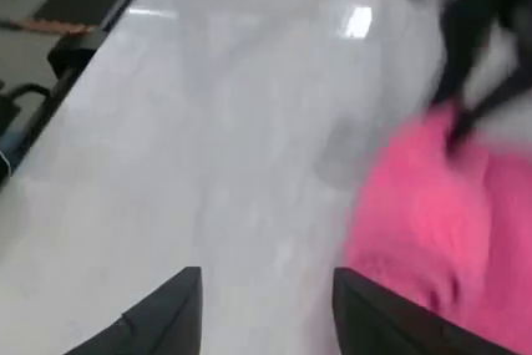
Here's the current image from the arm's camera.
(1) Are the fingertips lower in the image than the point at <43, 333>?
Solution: No.
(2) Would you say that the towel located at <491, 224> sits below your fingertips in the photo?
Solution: No.
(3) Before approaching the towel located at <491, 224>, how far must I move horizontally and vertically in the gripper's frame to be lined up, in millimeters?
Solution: You'd move 119 millimeters to the right and 20 millimeters down.
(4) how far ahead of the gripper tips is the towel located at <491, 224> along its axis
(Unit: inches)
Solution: Approx. 3.6 inches.
